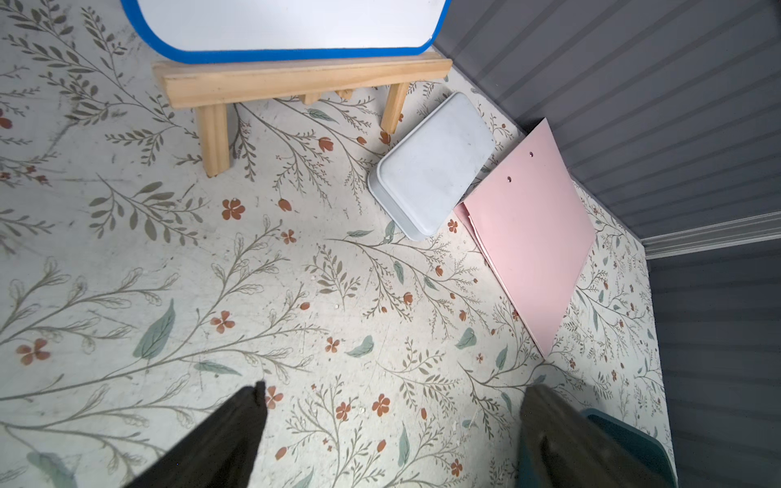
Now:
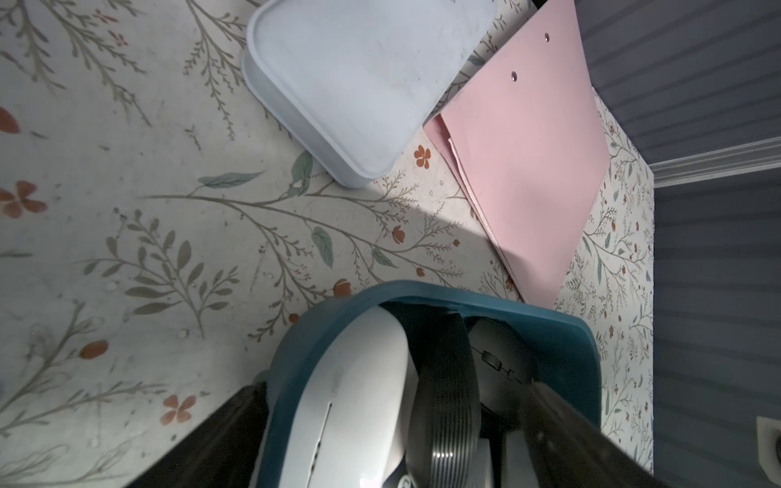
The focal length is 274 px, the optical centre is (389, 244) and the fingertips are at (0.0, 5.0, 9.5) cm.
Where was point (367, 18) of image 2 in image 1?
[426, 158]
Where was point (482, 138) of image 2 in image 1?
[490, 216]
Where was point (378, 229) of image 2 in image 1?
[427, 266]
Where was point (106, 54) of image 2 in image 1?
[319, 179]
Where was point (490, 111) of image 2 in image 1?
[494, 199]
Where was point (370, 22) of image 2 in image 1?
[428, 160]
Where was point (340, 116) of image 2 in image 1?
[414, 204]
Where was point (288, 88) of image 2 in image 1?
[392, 192]
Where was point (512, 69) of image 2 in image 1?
[507, 175]
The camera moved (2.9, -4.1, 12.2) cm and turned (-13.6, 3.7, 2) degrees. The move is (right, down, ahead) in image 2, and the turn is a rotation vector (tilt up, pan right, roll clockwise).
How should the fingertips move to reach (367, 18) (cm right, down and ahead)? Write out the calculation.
In image 1: (426, 158)
Lens distortion: small
Without the rotation = (426, 158) rotated by (13.6, -3.7, -2) degrees = (407, 79)
Disparity in y = 79 - 18 = 61 px
Pixels from centre = 79 - 244 = -165 px
Depth = (focal length * move down - pixels from centre * move ahead) / disparity = (274 * (-4.1) - (-165) * 12.2) / 61 = (-1123.4 - (-2013)) / 61 = 889.6 / 61 = 14.6 cm
Right of the camera: about -1.2 cm
Down from the camera: about -11.3 cm
From the fingertips = (right, down, depth) - fingertips = (-1.2, -11.3, 14.6) - (0.0, 5.0, 9.5) = (-1.2, -16.3, 5.1) cm
Is that point where the fingertips would close? no
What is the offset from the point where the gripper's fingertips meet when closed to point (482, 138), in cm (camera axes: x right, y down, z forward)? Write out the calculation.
In image 1: (490, 216)
Lens distortion: small
Without the rotation = (490, 216) rotated by (13.6, -3.7, -2) degrees = (473, 145)
Disparity in x = 473 - 482 = -9 px, too small to triangulate
Depth: about 21.9 cm
Right of the camera: about 7.4 cm
Down from the camera: about -7.9 cm
From the fingertips = (right, down, depth) - fingertips = (7.4, -7.9, 21.9) - (0.0, 5.0, 9.5) = (7.4, -12.9, 12.4) cm
Is that point where the fingertips would close? no
